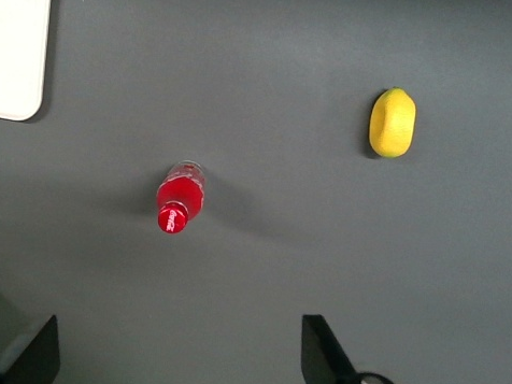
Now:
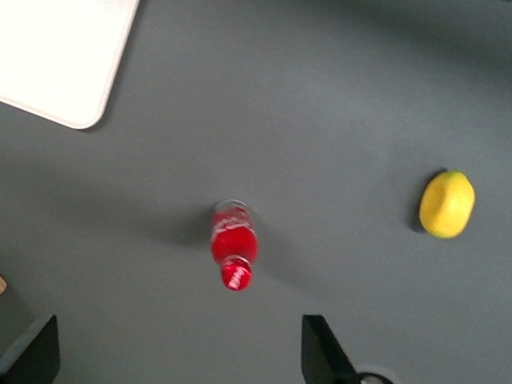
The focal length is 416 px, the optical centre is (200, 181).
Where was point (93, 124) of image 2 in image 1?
[34, 113]
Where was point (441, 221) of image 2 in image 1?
[387, 139]
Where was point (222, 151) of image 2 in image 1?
[163, 115]
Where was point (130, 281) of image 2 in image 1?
[104, 260]
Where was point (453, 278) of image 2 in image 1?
[418, 198]
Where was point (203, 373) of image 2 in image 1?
[194, 339]
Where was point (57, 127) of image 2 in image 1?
[1, 122]
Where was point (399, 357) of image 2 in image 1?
[383, 288]
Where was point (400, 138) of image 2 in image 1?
[334, 67]
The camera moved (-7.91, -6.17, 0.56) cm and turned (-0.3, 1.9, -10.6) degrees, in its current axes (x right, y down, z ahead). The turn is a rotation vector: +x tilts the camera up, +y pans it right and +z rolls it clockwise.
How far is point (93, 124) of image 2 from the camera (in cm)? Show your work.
Match in image 1: (34, 113)
Lens distortion: small
With the camera's turn undone = (34, 113) rotated by (0.3, -1.9, 10.6) degrees = (34, 79)
Shift in x = 34 - 93 = -59 px
Pixels from centre = 34 - 200 = -166 px
Depth = (focal length · move right - pixels from centre · move ahead) / shift = (416 · (-7.91) - (-166) · 0.56) / (-59) = (-3290.56 - (-92.96)) / (-59) = -3197.6 / (-59) = 54.2 cm
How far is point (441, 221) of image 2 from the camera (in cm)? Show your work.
Match in image 1: (387, 139)
Lens distortion: small
With the camera's turn undone = (387, 139) rotated by (0.3, -1.9, 10.6) degrees = (375, 171)
Shift in x = 375 - 441 = -66 px
Pixels from centre = 375 - 200 = 175 px
Depth = (focal length · move right - pixels from centre · move ahead) / shift = (416 · (-7.91) - 175 · 0.56) / (-66) = (-3290.56 - 98) / (-66) = -3388.56 / (-66) = 51.3 cm
